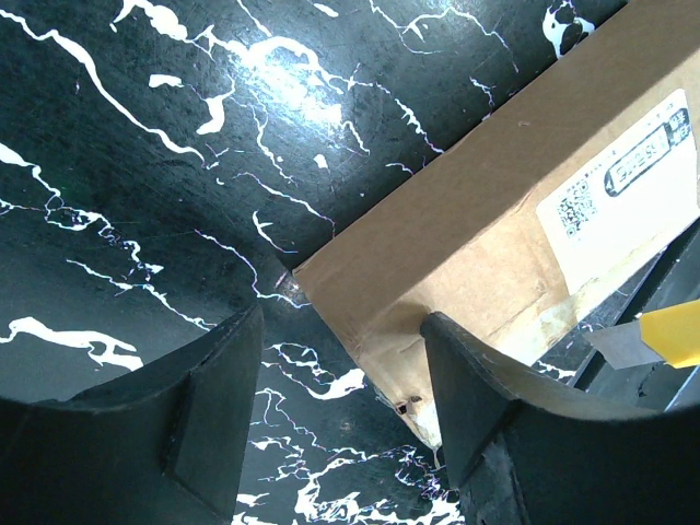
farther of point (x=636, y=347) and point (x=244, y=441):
point (x=636, y=347)
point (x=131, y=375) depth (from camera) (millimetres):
87
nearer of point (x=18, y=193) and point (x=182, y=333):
point (x=18, y=193)
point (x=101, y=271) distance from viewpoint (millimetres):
170
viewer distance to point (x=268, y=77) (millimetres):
170
